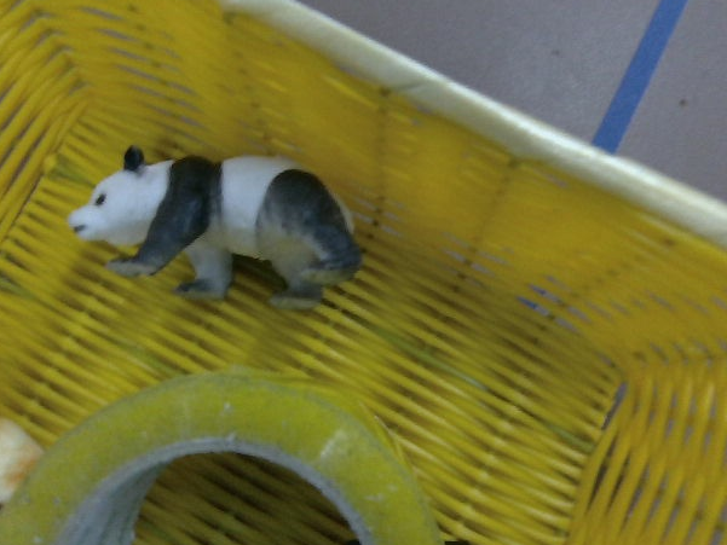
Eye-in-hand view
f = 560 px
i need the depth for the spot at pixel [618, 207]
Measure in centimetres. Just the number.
15.1

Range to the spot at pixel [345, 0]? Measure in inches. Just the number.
10.4

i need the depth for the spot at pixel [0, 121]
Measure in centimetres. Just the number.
21.0

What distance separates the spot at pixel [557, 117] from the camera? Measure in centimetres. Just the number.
25.6

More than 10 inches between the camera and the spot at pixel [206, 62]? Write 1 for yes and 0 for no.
0

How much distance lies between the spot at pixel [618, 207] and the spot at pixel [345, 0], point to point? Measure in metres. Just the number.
0.177

